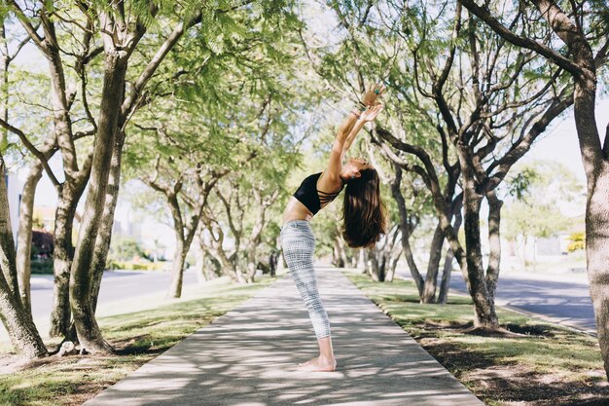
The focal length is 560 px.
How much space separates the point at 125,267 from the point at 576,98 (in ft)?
232

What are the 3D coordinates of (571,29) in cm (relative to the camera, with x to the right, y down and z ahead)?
(236, -153, 492)

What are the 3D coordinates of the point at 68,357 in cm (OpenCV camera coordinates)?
(-258, 169, 611)

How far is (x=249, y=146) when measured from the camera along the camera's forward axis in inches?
696

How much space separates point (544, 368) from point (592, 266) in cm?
165

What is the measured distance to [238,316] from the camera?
1028cm

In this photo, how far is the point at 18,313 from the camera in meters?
6.10

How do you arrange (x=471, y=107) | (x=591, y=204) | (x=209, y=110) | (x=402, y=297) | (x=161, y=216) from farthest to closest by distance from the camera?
(x=161, y=216) > (x=402, y=297) > (x=471, y=107) > (x=209, y=110) > (x=591, y=204)

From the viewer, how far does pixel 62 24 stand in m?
9.35

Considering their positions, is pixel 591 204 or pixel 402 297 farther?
pixel 402 297

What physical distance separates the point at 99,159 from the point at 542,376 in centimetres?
508

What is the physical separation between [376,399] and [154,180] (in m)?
14.3

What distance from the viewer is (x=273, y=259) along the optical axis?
3647 cm

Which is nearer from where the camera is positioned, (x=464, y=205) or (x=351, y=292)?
(x=464, y=205)

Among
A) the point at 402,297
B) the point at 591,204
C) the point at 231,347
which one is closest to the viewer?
the point at 591,204

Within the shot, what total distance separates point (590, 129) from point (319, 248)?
6980 cm

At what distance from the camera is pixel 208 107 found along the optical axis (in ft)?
28.4

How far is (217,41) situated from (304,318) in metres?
5.32

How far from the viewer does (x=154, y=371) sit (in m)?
5.35

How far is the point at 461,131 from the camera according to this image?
891 cm

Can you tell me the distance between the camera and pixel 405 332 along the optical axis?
8.24 meters

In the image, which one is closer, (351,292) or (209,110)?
(209,110)

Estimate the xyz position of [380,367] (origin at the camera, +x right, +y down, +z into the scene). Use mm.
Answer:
(763, 1643, 5574)
